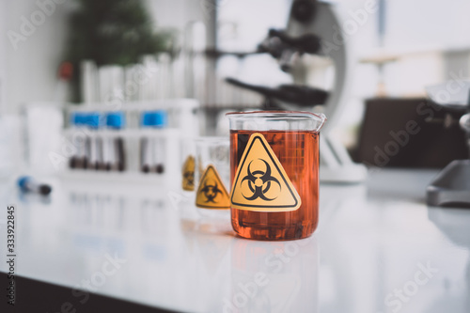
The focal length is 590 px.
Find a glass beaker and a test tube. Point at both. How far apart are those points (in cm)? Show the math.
Glass beaker: at (274, 174), depth ≈ 41.5 cm
Test tube: at (153, 143), depth ≈ 77.5 cm
Offset across the image ≈ 13.8 cm
Depth offset = 77.5 − 41.5 = 36.0 cm
Straight-line distance = √(offset across the image² + depth offset²) = √(13.8² + 36.0²) = 38.6 cm
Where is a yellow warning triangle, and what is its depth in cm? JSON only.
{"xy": [262, 180], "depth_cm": 41.6}
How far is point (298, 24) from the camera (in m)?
0.758
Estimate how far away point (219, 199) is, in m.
0.492
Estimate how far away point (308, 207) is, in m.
0.426
